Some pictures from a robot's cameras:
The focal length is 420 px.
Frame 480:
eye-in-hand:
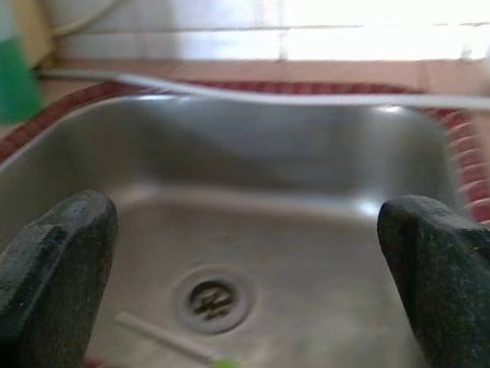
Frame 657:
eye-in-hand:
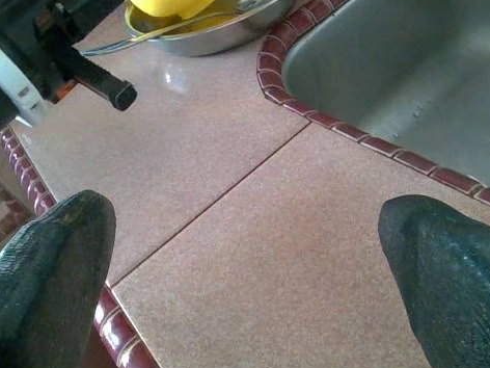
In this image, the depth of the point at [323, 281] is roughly 6.9 inches.
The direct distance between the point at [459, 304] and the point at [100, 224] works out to 2.7 inches.
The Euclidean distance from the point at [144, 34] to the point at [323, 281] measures 9.1 inches.
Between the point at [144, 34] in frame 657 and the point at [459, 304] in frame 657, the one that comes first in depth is the point at [459, 304] in frame 657.
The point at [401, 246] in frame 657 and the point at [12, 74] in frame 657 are 6.1 inches apart.
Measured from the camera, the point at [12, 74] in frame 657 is 6.3 inches away.
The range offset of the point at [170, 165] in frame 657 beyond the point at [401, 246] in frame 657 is 6.4 inches.
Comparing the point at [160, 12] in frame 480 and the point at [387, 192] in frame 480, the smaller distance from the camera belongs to the point at [387, 192] in frame 480.
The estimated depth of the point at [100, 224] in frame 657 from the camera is 3.5 inches.
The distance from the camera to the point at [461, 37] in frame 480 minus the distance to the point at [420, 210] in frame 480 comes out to 13.6 inches.
